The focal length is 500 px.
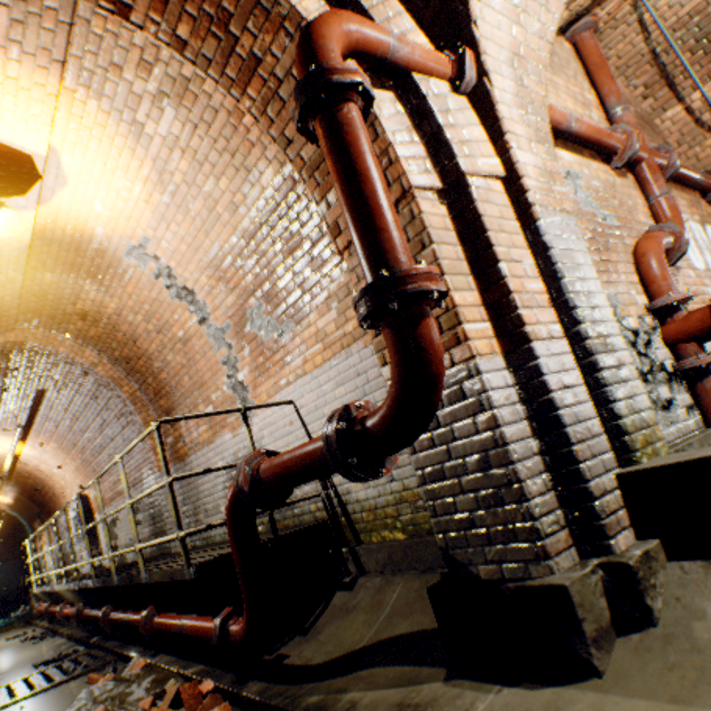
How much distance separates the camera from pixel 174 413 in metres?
7.28

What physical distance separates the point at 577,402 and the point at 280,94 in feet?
8.14

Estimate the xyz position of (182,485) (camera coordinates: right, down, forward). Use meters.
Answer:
(-2.72, 2.04, 7.45)

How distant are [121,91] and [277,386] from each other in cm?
293

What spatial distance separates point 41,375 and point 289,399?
6.20 metres

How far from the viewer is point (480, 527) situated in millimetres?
2649

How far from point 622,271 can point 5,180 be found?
5363 mm

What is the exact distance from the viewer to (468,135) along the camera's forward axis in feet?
10.1

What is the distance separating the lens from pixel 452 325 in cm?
271

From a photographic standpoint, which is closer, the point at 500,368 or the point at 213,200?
the point at 500,368

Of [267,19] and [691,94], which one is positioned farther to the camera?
[691,94]

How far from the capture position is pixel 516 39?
3375 mm

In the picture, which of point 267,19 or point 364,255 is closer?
point 364,255

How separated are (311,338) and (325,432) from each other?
2.44 metres

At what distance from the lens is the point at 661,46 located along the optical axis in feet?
19.6

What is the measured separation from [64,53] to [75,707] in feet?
16.8

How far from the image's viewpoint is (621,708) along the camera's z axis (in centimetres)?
191

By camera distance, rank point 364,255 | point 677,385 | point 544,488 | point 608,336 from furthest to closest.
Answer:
point 677,385 > point 608,336 > point 544,488 > point 364,255

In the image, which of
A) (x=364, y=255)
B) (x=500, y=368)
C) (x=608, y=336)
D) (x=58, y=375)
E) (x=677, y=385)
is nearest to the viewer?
(x=364, y=255)

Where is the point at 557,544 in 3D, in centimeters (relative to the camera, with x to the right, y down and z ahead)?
(96, 93, 246)

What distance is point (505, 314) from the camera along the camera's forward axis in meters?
2.81

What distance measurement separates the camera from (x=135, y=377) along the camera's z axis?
7.65m

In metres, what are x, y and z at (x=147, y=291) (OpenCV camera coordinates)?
(-2.61, -0.78, 6.08)
